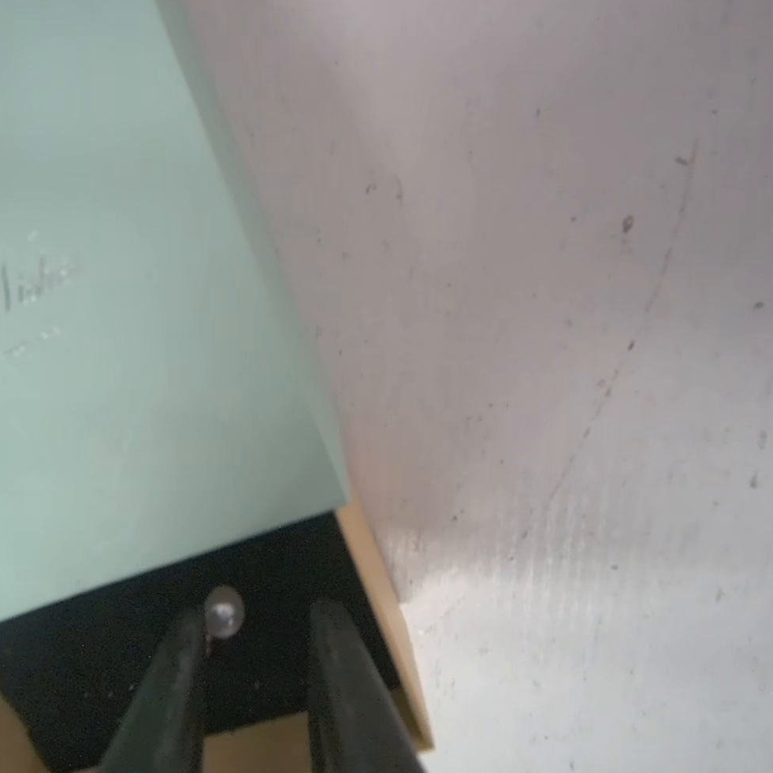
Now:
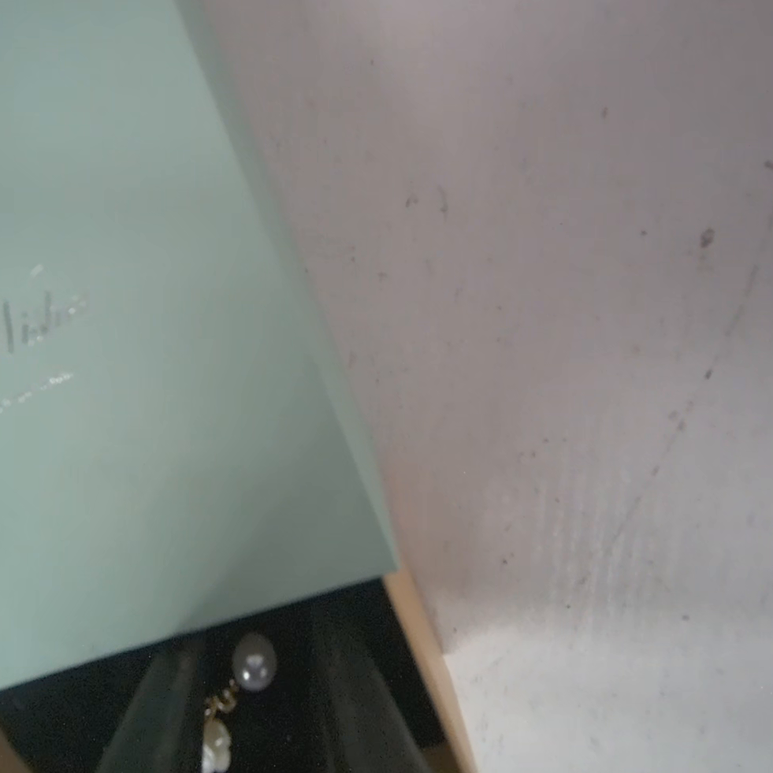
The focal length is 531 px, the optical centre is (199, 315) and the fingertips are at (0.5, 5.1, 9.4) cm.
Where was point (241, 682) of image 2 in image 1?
[213, 630]
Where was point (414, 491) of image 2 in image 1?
[373, 453]
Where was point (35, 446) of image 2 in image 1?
[28, 397]
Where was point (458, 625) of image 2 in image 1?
[414, 577]
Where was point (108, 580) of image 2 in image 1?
[94, 518]
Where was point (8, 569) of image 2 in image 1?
[2, 509]
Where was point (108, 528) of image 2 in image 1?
[94, 471]
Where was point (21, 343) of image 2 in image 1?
[17, 303]
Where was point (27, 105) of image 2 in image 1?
[25, 91]
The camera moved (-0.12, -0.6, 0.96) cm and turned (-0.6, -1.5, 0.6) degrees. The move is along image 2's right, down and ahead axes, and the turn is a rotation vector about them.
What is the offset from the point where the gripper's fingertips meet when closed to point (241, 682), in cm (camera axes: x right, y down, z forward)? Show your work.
In image 1: (213, 630)
Lens distortion: small
With the camera's turn undone = (213, 630) rotated by (0.6, 1.5, -0.6) degrees = (230, 623)
Parallax in y = 623 − 682 = -59 px
Pixels from centre = 623 − 315 = 308 px
Depth = (focal length × move down − pixels from centre × move ahead) ÷ parallax = (531 × (-0.6) − 308 × 0.96) ÷ (-59) = (-318.6 − 295.68) ÷ (-59) = -614.28 ÷ (-59) = 10.4 cm
Right of the camera ≈ 0.8 cm
Down from the camera ≈ 6.7 cm
Offset = (right, down, depth) − fingertips = (0.8, 6.7, 10.4) − (0.5, 5.1, 9.4) = (0.3, 1.6, 1.0) cm
Between the fingers? no
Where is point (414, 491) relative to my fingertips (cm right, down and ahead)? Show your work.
In image 1: (373, 453)
Lens distortion: small
With the camera's turn undone = (373, 453) rotated by (0.6, 1.5, -0.6) degrees = (389, 446)
Parallax in y = 446 − 491 = -45 px
Pixels from centre = 446 − 315 = 131 px
Depth = (focal length × move down − pixels from centre × move ahead) ÷ parallax = (531 × (-0.6) − 131 × 0.96) ÷ (-45) = (-318.6 − 125.76) ÷ (-45) = -444.36 ÷ (-45) = 9.9 cm
Right of the camera ≈ 4.0 cm
Down from the camera ≈ 3.0 cm
Offset = (right, down, depth) − fingertips = (4.0, 3.0, 9.9) − (0.5, 5.1, 9.4) = (3.5, -2.1, 0.5) cm
Between the fingers? maybe
